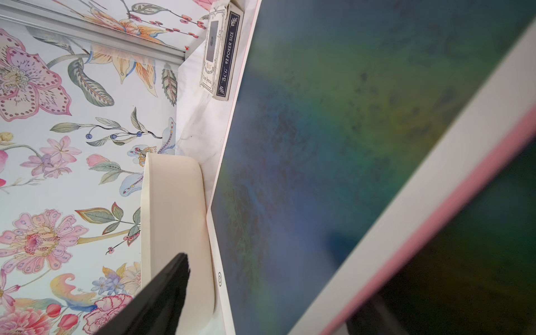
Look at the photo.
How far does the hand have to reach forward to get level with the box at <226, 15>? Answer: 7 inches
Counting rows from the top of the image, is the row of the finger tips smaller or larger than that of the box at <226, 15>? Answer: larger
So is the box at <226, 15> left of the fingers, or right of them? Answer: left
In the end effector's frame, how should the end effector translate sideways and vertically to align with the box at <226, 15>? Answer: left 2 inches; up 5 inches
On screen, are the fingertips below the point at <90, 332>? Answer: no
